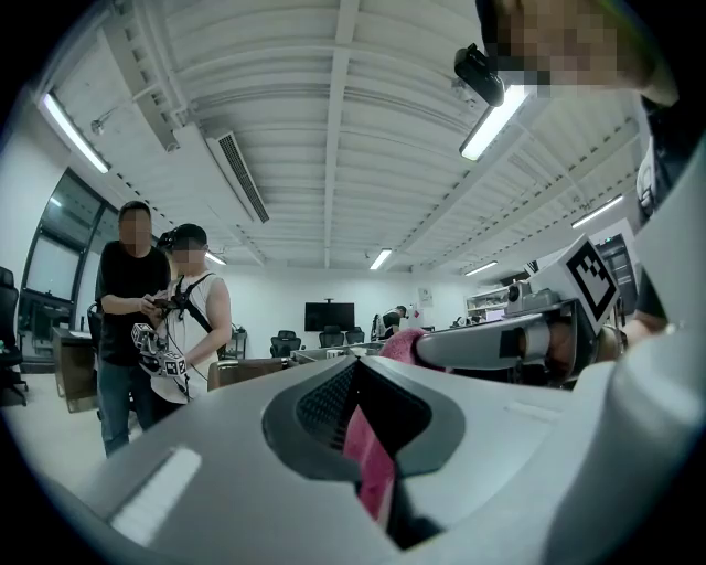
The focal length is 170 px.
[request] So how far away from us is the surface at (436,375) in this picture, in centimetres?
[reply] 7.4
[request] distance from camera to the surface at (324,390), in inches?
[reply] 2.9
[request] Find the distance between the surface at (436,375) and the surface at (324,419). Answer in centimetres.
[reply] 6.3
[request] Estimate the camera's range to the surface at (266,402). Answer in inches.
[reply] 2.1
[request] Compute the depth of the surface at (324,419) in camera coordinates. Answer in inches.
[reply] 2.8
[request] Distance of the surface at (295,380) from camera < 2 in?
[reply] no
